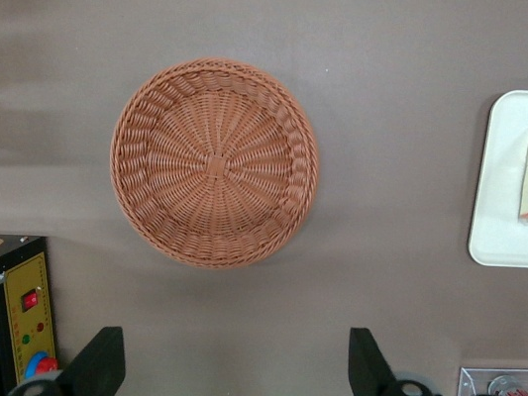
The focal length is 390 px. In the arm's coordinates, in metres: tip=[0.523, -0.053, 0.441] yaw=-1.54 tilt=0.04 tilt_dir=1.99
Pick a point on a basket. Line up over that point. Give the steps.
Basket: pixel (213, 161)
Where the gripper would land: (269, 194)
Gap right in the picture ≈ -0.084 m
Gap up in the picture ≈ 0.050 m
Picture right, in the arm's axes = (cos(yaw), sin(yaw)) = (cos(-1.54), sin(-1.54)) = (0.031, -1.000)
Picture up, in the arm's axes = (-sin(yaw), cos(yaw)) = (1.000, 0.031)
Move = gap right × picture right + gap up × picture up = -0.084 × (0.031, -1.000) + 0.050 × (1.000, 0.031) = (0.047, 0.086) m
New position = tip + move = (0.523, -0.053) + (0.047, 0.086) = (0.570, 0.033) m
Distance to move = √(0.047² + 0.086²) = 0.098 m
Lined up to begin with (within 0.02 m)? 0.098 ≥ 0.02, so no
